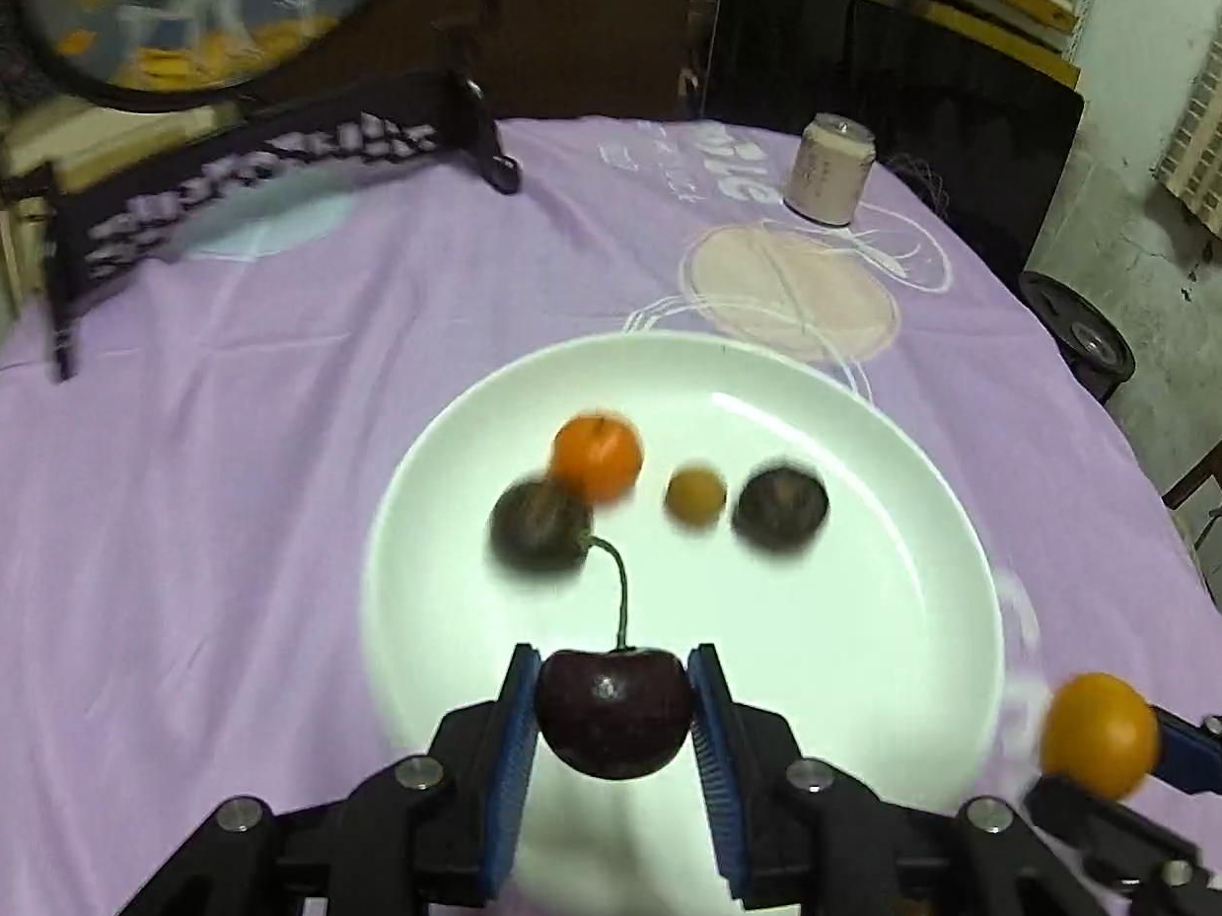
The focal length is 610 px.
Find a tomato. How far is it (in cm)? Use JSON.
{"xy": [598, 456], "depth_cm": 24.4}
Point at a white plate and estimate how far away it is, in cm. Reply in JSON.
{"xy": [871, 638], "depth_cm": 23.9}
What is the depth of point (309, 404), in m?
0.283
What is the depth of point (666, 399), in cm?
29.1
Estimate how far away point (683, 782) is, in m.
0.199
